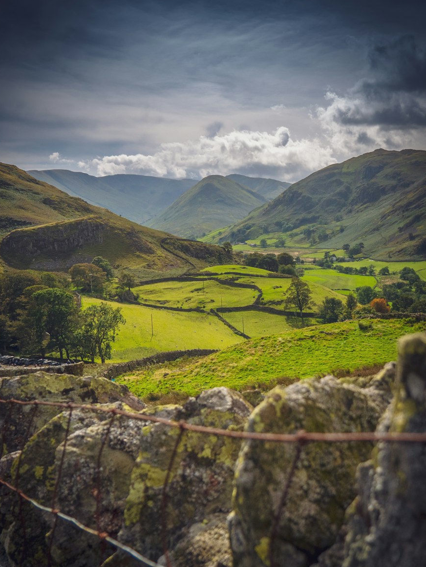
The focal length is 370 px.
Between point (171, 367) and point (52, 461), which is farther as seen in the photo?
point (171, 367)

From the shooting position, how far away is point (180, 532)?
686 cm

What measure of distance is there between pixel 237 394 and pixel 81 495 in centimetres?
429

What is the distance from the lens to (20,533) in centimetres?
851

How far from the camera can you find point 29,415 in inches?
450

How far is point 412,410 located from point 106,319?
6914cm

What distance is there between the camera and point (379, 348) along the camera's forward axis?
124 feet

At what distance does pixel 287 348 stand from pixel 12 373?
29468mm

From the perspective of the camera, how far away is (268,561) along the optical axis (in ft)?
15.9

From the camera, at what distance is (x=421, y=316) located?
4315 cm

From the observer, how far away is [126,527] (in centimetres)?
712

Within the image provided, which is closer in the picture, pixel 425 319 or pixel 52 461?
pixel 52 461

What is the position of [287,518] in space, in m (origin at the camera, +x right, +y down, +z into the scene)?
(1.03, 3.28, 5.05)

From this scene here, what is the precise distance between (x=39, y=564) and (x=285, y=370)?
3132cm

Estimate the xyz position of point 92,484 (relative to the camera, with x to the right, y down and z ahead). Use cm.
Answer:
(-279, 467, 831)

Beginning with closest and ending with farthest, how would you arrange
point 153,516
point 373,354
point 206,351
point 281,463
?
point 281,463 < point 153,516 < point 373,354 < point 206,351

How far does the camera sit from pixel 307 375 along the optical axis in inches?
1325

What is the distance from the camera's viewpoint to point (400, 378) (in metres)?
4.44

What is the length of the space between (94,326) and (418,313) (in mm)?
52702

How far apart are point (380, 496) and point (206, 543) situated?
368 cm

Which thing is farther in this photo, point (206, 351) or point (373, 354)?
point (206, 351)

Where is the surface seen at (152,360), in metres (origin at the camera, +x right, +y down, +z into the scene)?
(-9.79, 12.68, 58.91)

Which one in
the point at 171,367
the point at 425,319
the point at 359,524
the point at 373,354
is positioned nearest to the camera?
the point at 359,524
